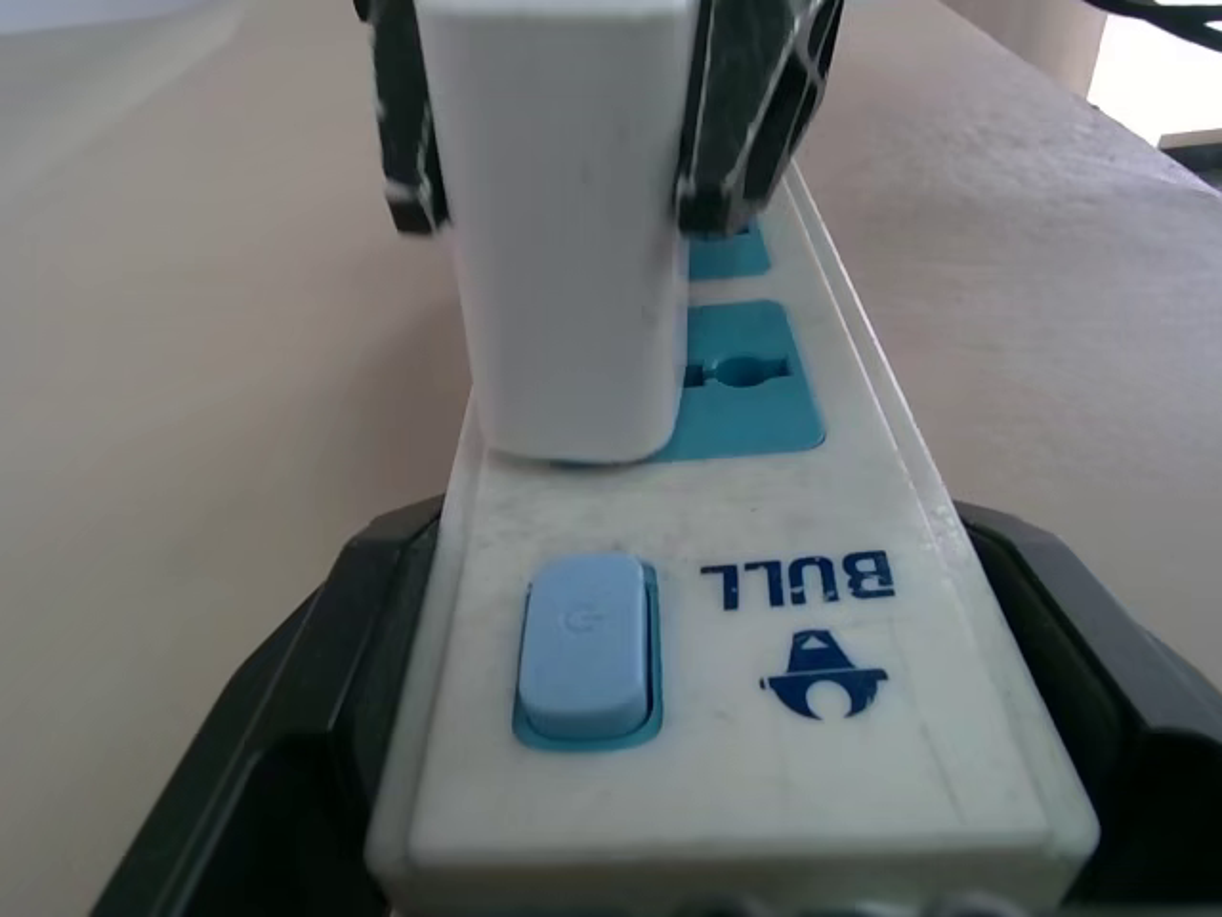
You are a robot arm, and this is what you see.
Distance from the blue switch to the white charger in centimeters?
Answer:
Between the white charger and the blue switch, the distance is 3.9 cm.
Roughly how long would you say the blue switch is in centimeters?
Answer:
The estimate for the length of the blue switch is 1.7 cm.
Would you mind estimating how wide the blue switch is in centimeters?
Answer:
The width of the blue switch is 1.1 cm.
